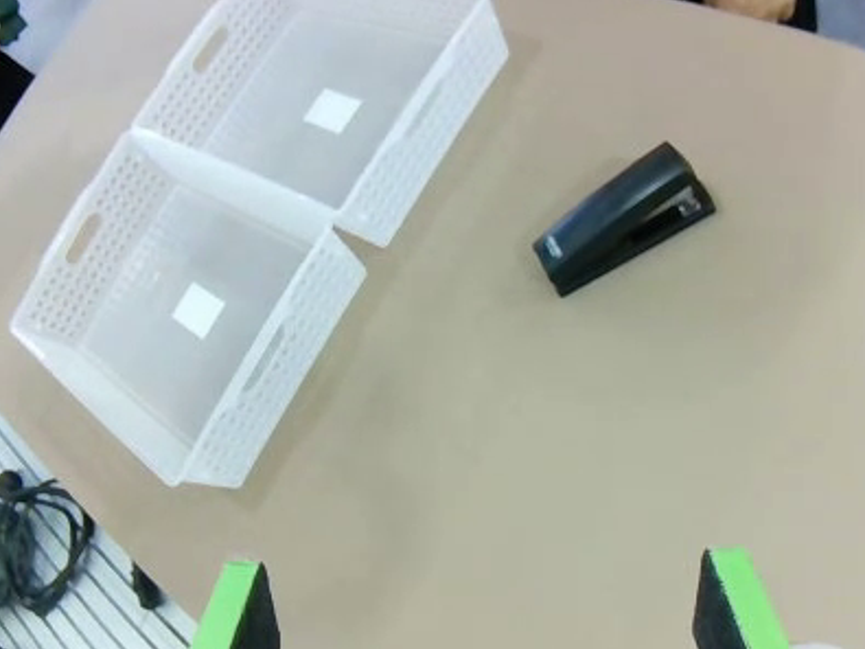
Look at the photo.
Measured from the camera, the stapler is 47.9 centimetres away.
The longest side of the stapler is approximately 11.1 centimetres.
